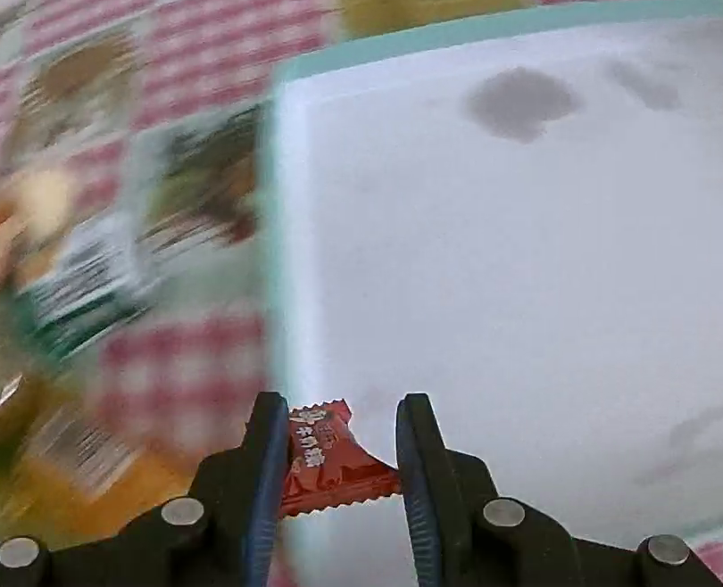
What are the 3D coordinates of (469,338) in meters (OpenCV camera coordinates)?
(0.039, 0.016, 0.196)

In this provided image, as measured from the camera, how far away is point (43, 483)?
0.164m

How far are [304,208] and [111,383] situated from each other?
11.4 cm

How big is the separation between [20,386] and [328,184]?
16.0 cm

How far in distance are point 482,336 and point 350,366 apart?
0.049m

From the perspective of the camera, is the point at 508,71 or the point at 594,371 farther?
the point at 508,71

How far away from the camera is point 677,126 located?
0.216 meters

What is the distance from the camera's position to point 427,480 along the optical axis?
0.283 ft

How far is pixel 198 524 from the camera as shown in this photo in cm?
7.2

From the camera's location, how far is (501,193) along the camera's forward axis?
21.8cm

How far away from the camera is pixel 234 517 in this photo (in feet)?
0.249

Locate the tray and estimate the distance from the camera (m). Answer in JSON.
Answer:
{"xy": [594, 260], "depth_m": 0.199}

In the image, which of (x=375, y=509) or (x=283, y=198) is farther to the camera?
(x=283, y=198)

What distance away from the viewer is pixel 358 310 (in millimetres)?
209

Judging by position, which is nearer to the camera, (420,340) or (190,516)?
(190,516)

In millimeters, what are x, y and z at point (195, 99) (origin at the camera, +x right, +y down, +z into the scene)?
(-92, -108, 283)

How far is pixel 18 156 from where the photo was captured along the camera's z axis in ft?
0.988

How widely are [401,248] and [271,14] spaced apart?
0.608ft
